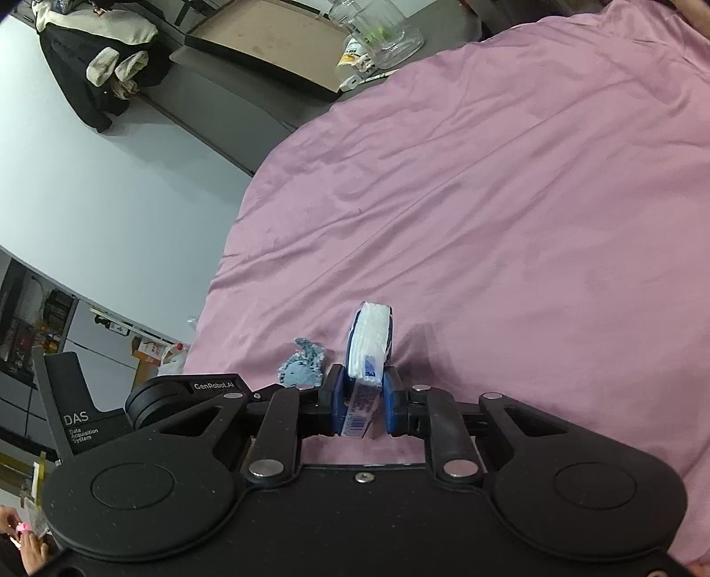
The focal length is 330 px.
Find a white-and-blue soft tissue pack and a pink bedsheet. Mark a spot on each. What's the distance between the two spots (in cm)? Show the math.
White-and-blue soft tissue pack: at (371, 333), depth ≈ 14.2 cm
Pink bedsheet: at (518, 191), depth ≈ 21.0 cm
Offset in the image plane ≈ 13.9 cm
Depth offset = 21.0 − 14.2 = 6.8 cm
Total distance = √(offset in the image plane² + depth offset²) = √(13.9² + 6.8²) = 15.5 cm
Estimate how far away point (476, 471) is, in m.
0.06
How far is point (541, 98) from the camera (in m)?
0.23
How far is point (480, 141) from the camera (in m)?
0.26
